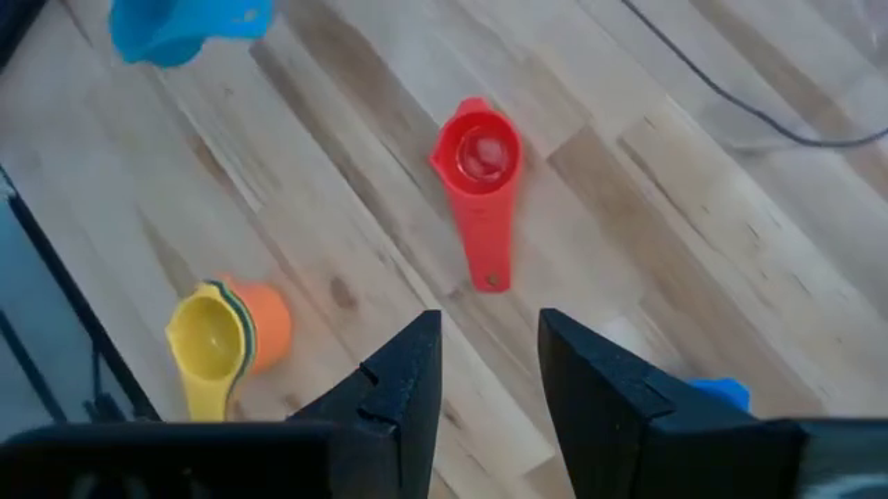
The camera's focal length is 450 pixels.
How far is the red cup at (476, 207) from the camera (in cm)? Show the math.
Physical size ≈ 13.5 cm
Endpoints: (476, 97), (476, 287)
Apparent size = 287 - 97 = 190 px
Distance from the camera = focal length · physical size / apparent size = 450 · 13.5 / 190 = 32.0 cm
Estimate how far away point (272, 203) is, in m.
0.40
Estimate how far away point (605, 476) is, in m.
0.07
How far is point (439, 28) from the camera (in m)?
0.34
